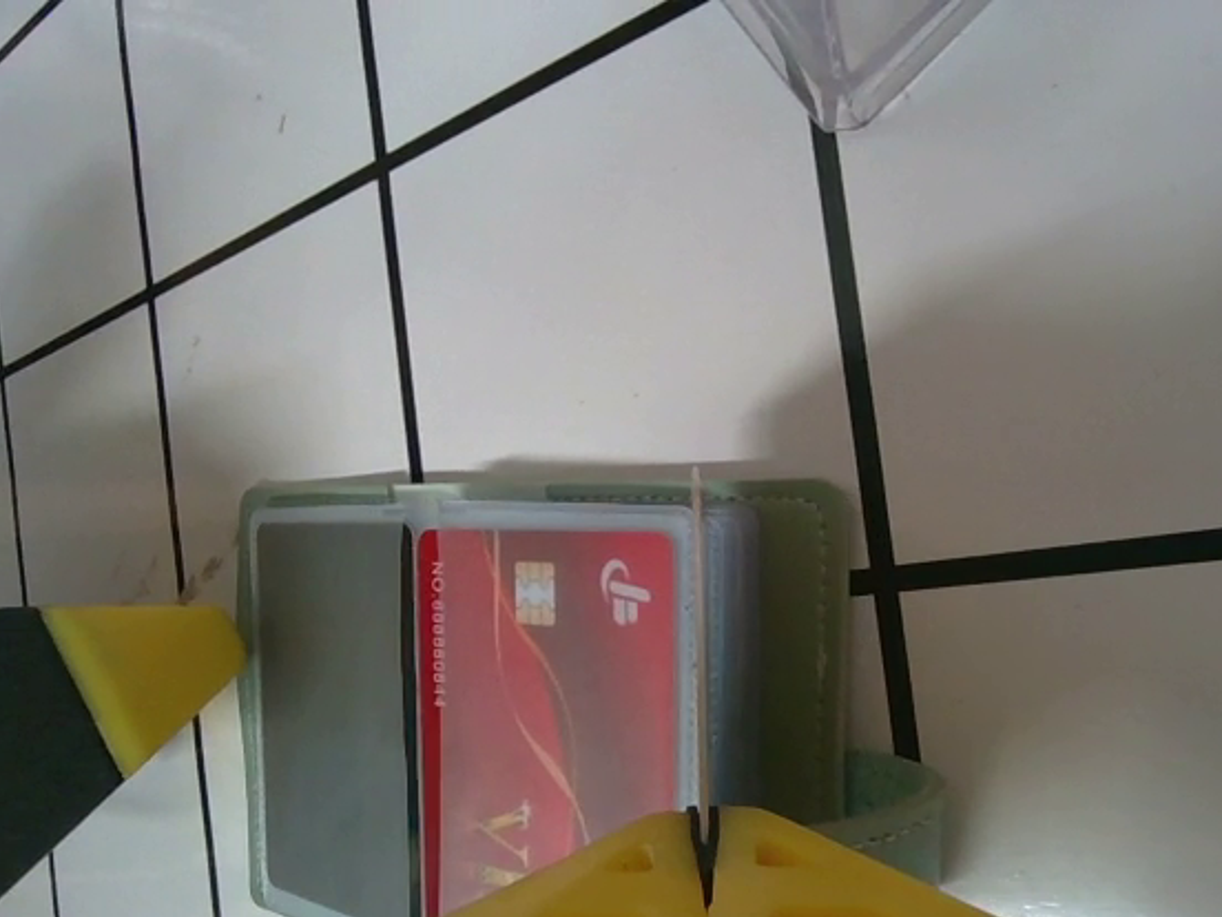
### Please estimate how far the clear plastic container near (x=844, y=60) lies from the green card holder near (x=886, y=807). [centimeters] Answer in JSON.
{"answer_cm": 11.1}

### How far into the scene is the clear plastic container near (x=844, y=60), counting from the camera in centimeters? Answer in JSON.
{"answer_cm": 13.1}

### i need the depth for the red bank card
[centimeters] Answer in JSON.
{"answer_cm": 15.0}

